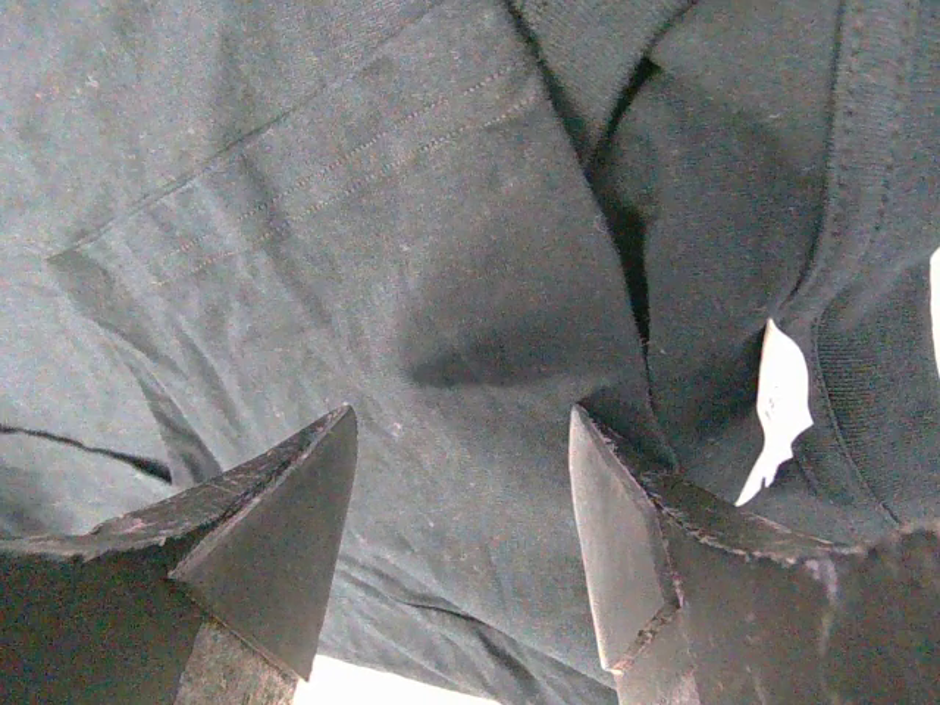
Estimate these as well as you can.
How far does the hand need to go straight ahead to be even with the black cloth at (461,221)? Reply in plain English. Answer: Projected onto the approach axis, the distance from the fingertips to the black cloth at (461,221) comes to 0.7 in.
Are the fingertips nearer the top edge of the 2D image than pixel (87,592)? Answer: Yes.
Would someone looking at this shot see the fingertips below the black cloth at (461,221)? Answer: Yes.
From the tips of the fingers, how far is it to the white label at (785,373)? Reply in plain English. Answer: The straight-line distance between the gripper tips and the white label at (785,373) is 3.0 in.
